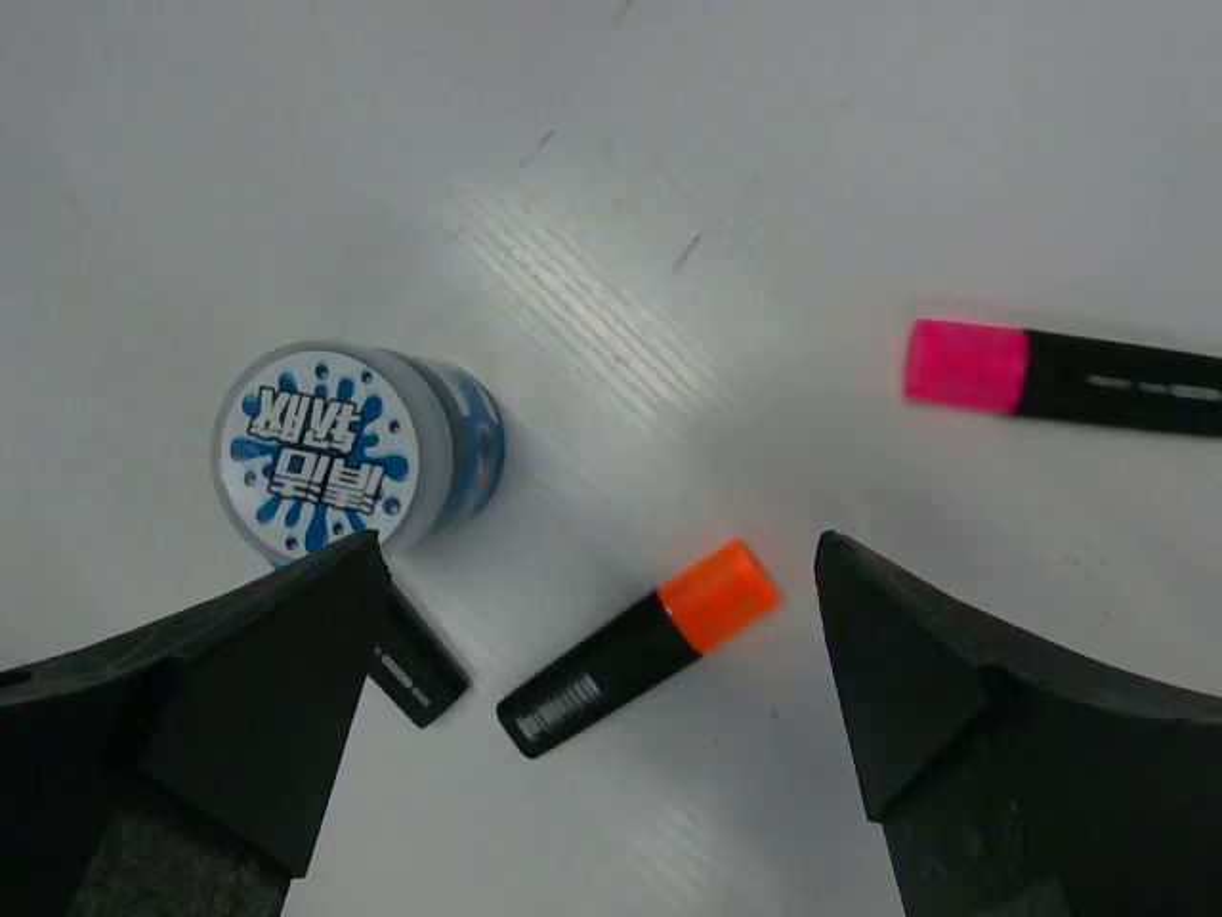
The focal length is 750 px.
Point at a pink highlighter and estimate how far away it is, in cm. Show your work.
Pixel: (978, 367)
Endpoints: (1060, 419), (1070, 337)
Size in the image = sqrt((1070 - 1060)^2 + (419 - 337)^2) = 83 px
Physical size ≈ 2.5 cm
Depth = focal length * physical size / size in the image = 750 * 2.5 / 83 = 22.6 cm
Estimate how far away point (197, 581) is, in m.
0.282
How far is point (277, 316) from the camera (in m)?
0.273
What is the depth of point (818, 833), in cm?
25.8
